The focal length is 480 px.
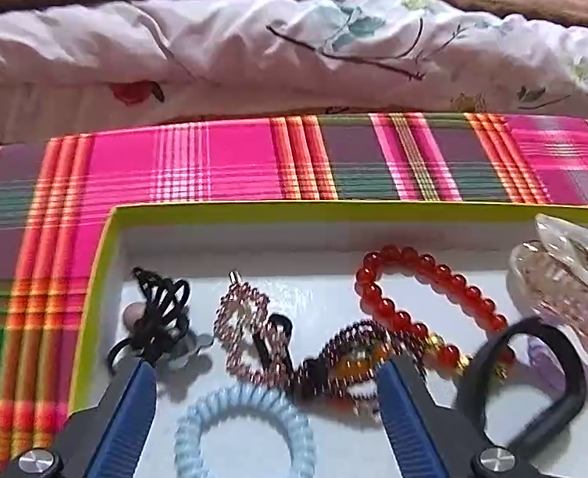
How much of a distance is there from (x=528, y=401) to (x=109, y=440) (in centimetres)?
18.7

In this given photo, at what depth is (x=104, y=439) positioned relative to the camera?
0.083 metres

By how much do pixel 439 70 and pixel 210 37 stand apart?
274 mm

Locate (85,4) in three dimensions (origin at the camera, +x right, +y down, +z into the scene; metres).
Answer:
(-0.249, -0.286, 0.492)

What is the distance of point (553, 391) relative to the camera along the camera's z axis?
199mm

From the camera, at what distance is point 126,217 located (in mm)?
207

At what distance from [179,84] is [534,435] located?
49.7 centimetres

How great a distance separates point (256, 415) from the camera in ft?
0.599

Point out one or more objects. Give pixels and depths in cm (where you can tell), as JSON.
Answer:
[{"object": "dark bead bracelet", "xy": [346, 369]}, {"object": "black band", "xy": [534, 390]}, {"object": "red bead bracelet", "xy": [423, 300]}, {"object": "light blue coil hair tie", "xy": [244, 455]}, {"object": "black cord", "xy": [158, 312]}, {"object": "bed", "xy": [244, 6], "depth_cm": 50.5}]

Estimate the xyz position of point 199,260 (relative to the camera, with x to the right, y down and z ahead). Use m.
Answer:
(-0.045, 0.010, 0.224)

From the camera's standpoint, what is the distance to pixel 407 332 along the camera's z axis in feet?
0.670

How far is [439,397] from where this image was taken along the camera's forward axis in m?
0.194

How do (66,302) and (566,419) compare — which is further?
(66,302)

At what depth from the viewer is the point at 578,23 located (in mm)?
667

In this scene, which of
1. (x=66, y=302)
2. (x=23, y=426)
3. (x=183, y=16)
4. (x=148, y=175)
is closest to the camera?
(x=23, y=426)

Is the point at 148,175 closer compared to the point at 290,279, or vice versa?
the point at 290,279

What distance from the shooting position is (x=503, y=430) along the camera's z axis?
18.6cm

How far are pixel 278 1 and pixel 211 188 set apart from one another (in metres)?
0.366
